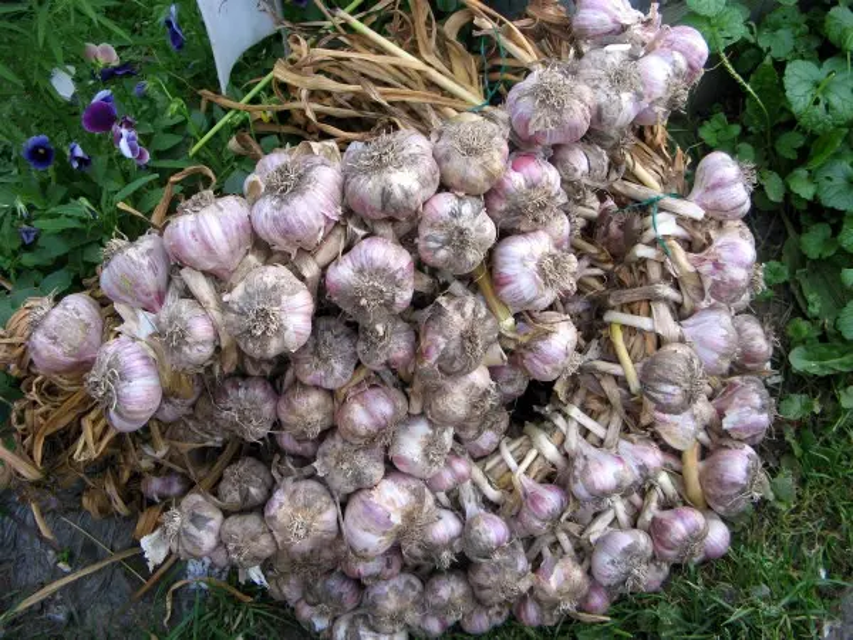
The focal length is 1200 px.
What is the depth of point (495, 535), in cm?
77.8
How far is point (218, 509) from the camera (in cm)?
78.8
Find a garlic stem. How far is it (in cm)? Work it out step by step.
Pixel: (624, 357)
Edge pixels: (607, 312), (637, 393)
Apparent size = √((637 − 607)² + (393 − 312)²) = 86 px
Physical size ≈ 5.8 cm
Distance = focal length × physical size / apparent size = 1200 × 5.8 / 86 = 80.9 cm
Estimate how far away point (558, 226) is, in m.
0.764
